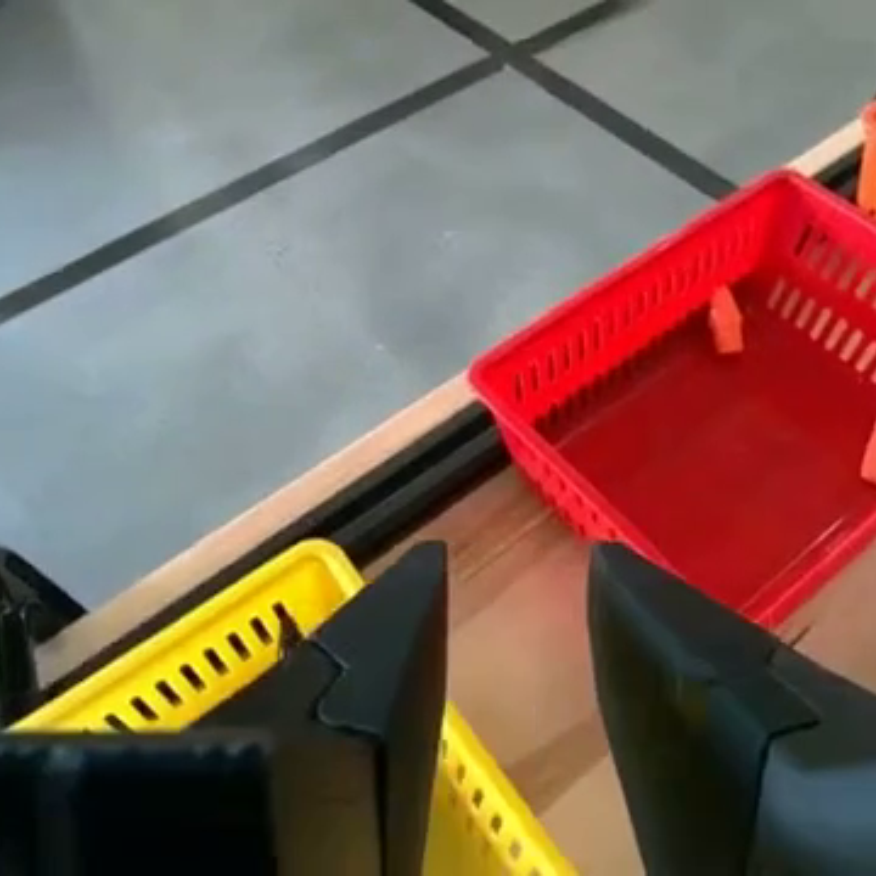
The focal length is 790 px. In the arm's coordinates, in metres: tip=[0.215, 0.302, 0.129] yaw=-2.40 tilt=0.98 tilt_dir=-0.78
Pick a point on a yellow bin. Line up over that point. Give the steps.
Yellow bin: at (156, 689)
Going straight down, the gripper lands at: (527, 806)
Gap right in the image ~ -0.104 m
Gap up in the image ~ 0.026 m
Image right, in the arm's axes = (cos(yaw), sin(yaw)) = (cos(-2.40), sin(-2.40)) = (-0.737, -0.675)
Image up, in the arm's axes = (-sin(yaw), cos(yaw)) = (0.675, -0.737)
Move = gap right * image right + gap up * image up = -0.104 * (-0.737, -0.675) + 0.026 * (0.675, -0.737) = (0.094, 0.051) m
Target = tip + move = (0.215, 0.302) + (0.094, 0.051) = (0.309, 0.353) m
Length of the move = sqrt(0.094**2 + 0.051**2) = 0.107 m
Lined up before the move (within 0.02 m)? 0.107 >= 0.02, so no
